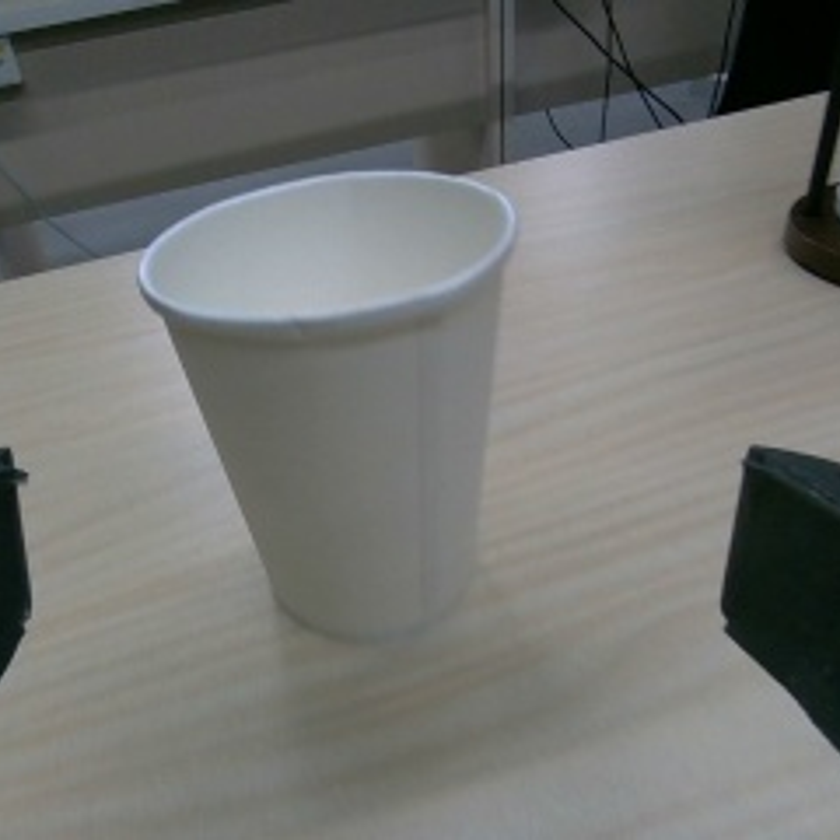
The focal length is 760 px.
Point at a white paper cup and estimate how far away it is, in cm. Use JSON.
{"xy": [323, 285], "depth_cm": 19.4}
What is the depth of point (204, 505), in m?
0.225
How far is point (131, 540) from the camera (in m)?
0.217
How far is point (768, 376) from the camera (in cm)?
24.4
